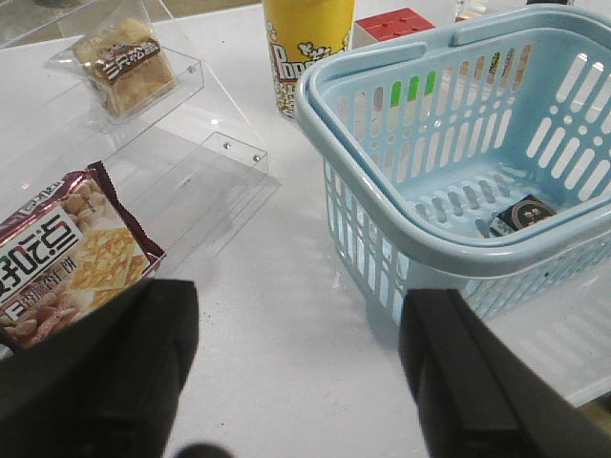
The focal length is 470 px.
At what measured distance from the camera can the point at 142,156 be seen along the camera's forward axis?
0.594m

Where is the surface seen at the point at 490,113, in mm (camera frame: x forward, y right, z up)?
(508, 198, 102)

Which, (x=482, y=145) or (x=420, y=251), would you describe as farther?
(x=482, y=145)

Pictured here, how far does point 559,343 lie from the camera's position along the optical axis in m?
0.421

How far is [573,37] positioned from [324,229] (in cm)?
30.7

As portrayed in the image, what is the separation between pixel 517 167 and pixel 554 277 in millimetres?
184

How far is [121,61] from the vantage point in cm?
42.5

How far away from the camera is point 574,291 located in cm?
45.7

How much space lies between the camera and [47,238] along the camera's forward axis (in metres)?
0.361

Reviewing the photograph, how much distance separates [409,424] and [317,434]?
2.90 inches

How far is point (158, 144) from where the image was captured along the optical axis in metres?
0.610

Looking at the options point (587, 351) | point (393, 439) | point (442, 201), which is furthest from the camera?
point (442, 201)

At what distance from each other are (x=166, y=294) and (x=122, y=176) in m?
0.503

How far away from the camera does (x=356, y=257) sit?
0.426 meters

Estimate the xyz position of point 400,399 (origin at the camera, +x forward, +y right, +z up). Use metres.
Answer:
(0.389, 0.078, -0.158)

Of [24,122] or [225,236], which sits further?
[24,122]

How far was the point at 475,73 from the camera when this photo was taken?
47.5 cm

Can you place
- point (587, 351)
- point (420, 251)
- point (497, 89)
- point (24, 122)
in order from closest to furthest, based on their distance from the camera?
1. point (420, 251)
2. point (587, 351)
3. point (497, 89)
4. point (24, 122)

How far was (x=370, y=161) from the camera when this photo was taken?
1.007ft

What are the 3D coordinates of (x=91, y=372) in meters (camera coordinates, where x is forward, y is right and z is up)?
(0.079, -0.036, -0.027)

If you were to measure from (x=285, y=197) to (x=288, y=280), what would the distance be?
114 mm

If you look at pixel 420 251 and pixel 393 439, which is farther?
pixel 393 439

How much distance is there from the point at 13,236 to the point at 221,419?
0.691 feet
